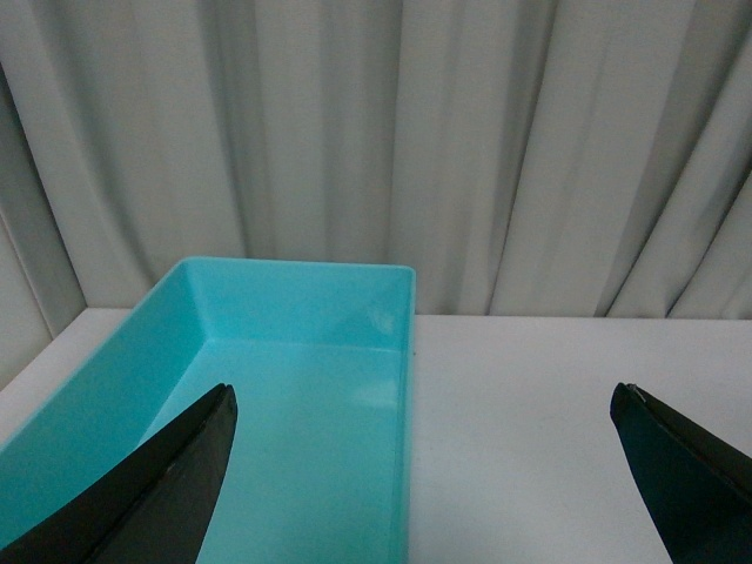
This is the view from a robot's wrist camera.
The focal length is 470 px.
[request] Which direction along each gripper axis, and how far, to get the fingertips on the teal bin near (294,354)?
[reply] 0.096 metres to the left, 0.245 metres down, 0.326 metres forward
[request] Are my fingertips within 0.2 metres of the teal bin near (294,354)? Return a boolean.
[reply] false
